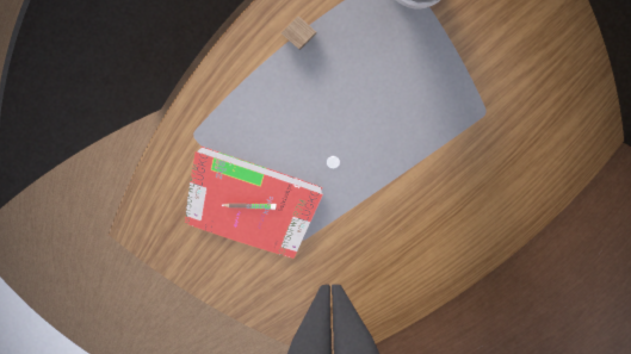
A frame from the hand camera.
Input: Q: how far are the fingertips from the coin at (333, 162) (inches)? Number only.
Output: 11.8
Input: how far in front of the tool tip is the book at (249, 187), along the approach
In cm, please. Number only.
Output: 26.7
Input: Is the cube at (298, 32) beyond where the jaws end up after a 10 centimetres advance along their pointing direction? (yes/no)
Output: yes
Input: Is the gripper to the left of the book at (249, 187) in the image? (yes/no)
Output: no
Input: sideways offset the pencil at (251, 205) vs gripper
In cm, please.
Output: left by 12.3
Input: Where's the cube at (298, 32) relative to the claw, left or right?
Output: left
